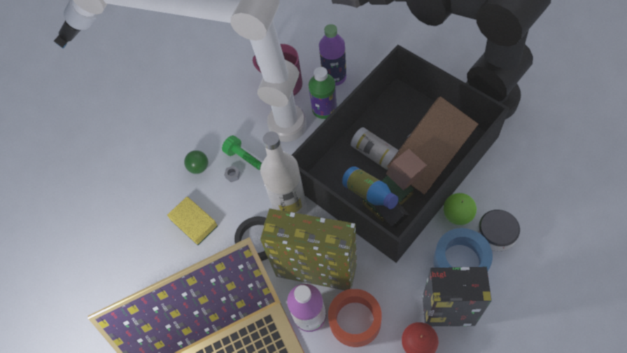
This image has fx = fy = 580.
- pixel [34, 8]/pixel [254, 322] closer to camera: pixel [254, 322]
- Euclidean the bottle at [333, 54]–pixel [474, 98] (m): 0.34
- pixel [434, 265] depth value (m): 1.23
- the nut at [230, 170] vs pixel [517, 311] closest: pixel [517, 311]
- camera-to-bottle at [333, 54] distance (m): 1.37
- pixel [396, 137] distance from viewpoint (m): 1.39
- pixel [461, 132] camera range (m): 1.25
